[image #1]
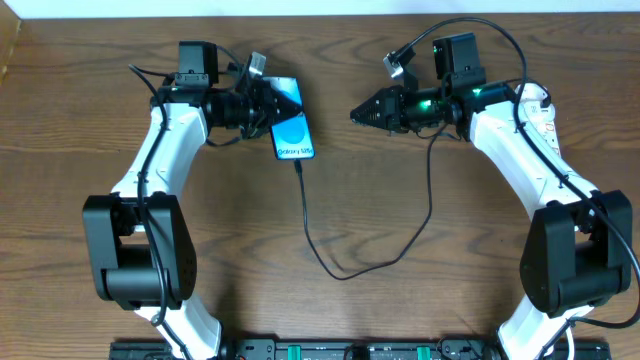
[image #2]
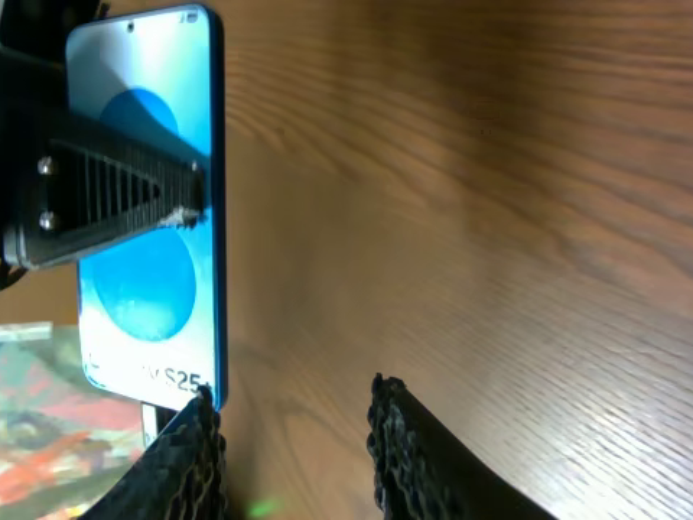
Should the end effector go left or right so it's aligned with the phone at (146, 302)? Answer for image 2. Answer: Left
